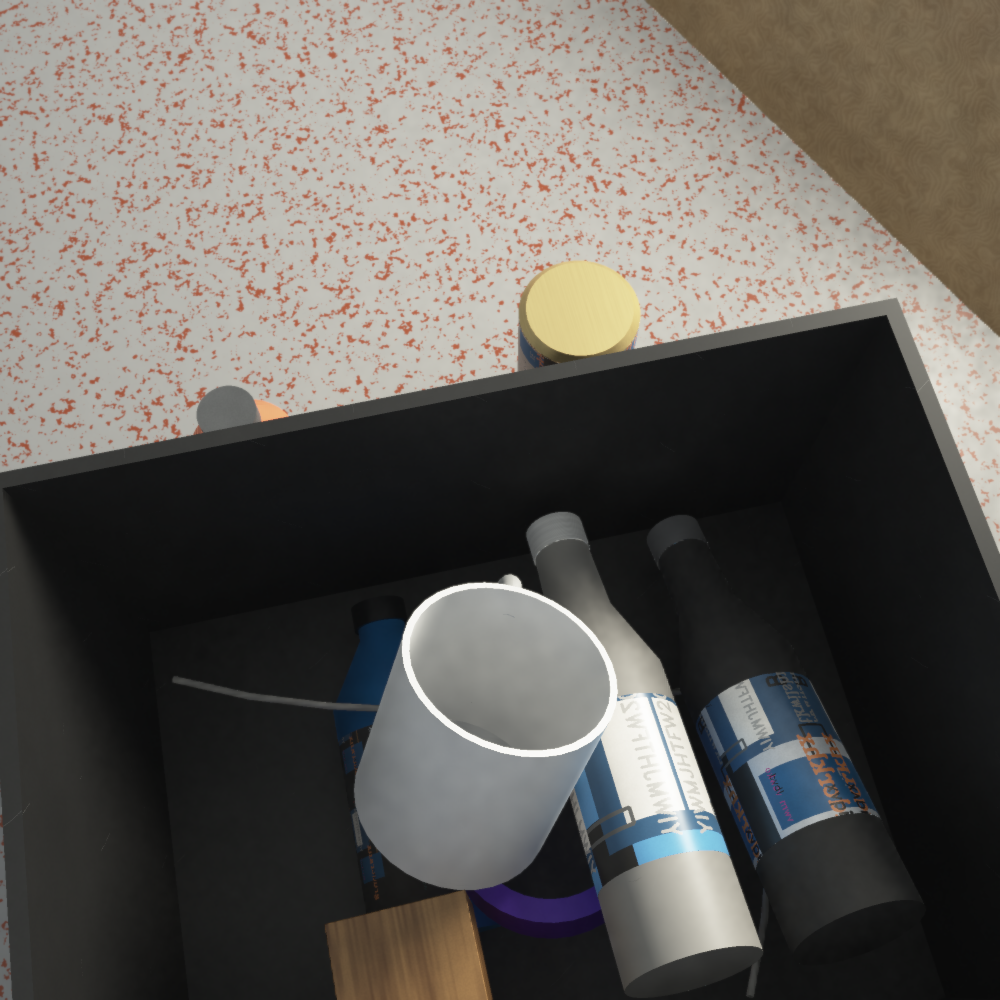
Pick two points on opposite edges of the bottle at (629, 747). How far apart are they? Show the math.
Real size ≈ 23.4 cm
Edge pixels: (562, 512), (698, 987)
Apparent size = √((698 − 562)² + (987 − 512)²) = 494 px
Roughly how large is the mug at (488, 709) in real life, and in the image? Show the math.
Real size ≈ 13.1 cm
Edge pixels: (402, 869), (548, 599)
Apparent size = √((548 − 402)² + (869 − 599)²) = 307 px
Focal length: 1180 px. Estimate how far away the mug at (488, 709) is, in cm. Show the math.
Distance = focal length × real size / apparent size = 1180 × 13.1 / 307 = 50.4 cm
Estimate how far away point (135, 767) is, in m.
0.603
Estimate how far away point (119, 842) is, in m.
0.551
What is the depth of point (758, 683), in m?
0.552
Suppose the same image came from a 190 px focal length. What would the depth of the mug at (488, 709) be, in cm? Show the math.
Distance = focal length × real size / apparent size = 190 × 13.1 / 307 = 8.1 cm
